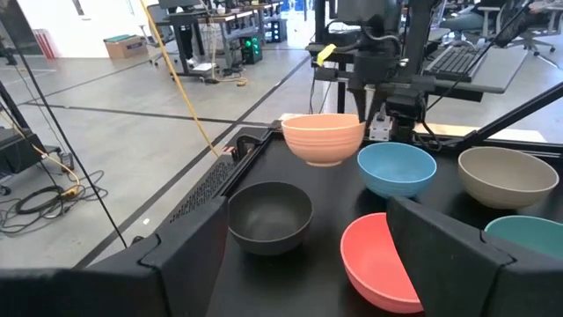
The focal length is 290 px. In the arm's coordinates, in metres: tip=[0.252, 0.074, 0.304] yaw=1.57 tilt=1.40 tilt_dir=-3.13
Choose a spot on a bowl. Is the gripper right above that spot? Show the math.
Bowl: pixel (323, 139)
Going straight down, the gripper lands: below the picture
Offset right in the picture ≈ 0.042 m
Offset up in the picture ≈ 0.315 m
Picture right, in the arm's axes = (cos(yaw), sin(yaw)) = (cos(1.57), sin(1.57)) = (0.001, 1.000)
Picture up, in the arm's axes = (-sin(yaw), cos(yaw)) = (-1.000, 0.001)
Move = offset right × picture right + offset up × picture up = 0.042 × (0.001, 1.000) + 0.315 × (-1.000, 0.001) = (-0.315, 0.042) m
Target = tip + move = (0.252, 0.074) + (-0.315, 0.042) = (-0.063, 0.116) m
Distance to move = √((-0.315)² + 0.042²) = 0.318 m
Lined up (within 0.02 m)? 0.318 ≥ 0.02, so no
